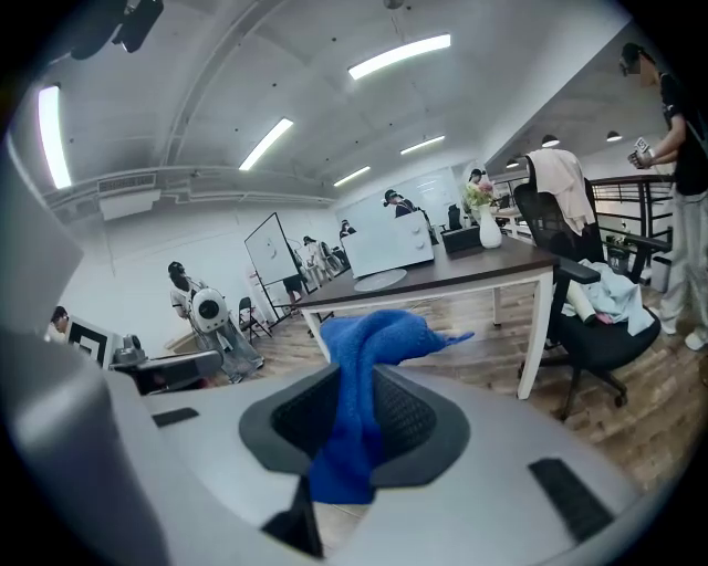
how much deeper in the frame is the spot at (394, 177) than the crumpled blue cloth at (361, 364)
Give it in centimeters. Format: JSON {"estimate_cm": 487}
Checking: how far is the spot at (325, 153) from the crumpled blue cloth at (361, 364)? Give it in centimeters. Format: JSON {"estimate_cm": 548}
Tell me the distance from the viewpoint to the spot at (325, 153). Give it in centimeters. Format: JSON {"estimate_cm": 402}
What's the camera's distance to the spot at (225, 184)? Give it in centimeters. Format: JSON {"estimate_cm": 267}
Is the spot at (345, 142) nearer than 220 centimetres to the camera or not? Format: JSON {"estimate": false}
